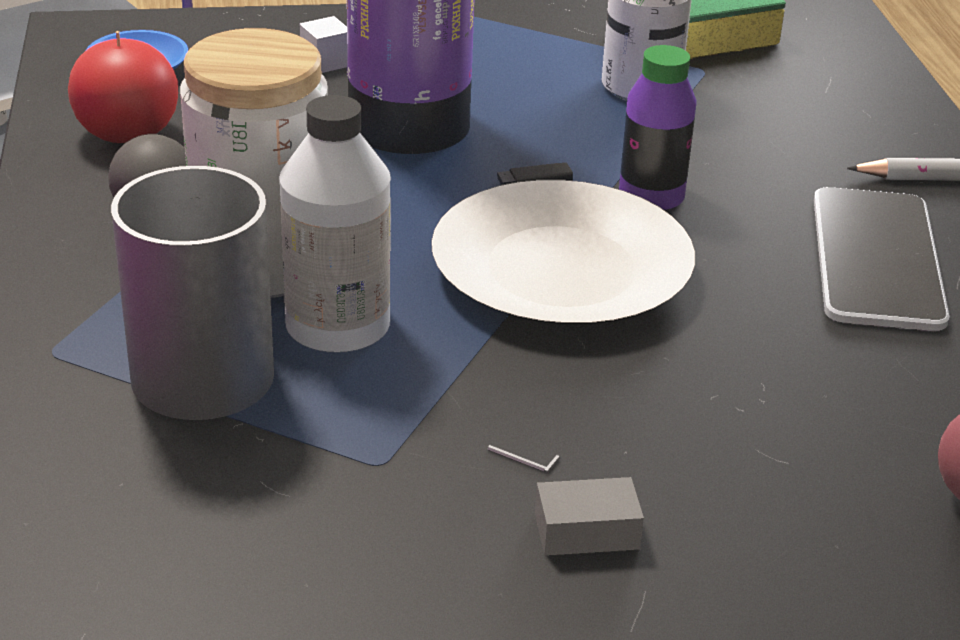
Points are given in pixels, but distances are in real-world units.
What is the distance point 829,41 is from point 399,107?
0.400 metres

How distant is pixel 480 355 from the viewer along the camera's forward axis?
3.139ft

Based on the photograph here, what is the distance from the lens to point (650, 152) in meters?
1.074

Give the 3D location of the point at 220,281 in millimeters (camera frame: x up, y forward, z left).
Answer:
(20, 851, 135)

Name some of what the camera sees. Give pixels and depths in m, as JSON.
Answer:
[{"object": "plate", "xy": [563, 251], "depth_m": 1.043}, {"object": "plug", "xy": [536, 173], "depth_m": 1.114}]

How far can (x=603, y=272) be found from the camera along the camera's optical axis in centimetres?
102.5

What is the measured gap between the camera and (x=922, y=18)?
311.9cm

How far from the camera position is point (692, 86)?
4.097 ft

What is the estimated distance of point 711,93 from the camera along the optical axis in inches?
48.90

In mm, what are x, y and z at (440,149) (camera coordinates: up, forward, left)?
(120, 1154, 28)

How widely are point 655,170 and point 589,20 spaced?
30.1 cm

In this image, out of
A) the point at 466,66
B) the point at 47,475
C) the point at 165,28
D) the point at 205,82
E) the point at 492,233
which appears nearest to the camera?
the point at 47,475

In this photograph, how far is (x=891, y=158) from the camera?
113.7cm

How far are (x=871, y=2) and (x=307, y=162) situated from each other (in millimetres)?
678

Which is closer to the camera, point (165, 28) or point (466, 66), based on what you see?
point (466, 66)

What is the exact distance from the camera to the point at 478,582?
0.803 meters

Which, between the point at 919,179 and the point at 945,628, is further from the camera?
the point at 919,179

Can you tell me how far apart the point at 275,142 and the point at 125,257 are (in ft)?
0.407
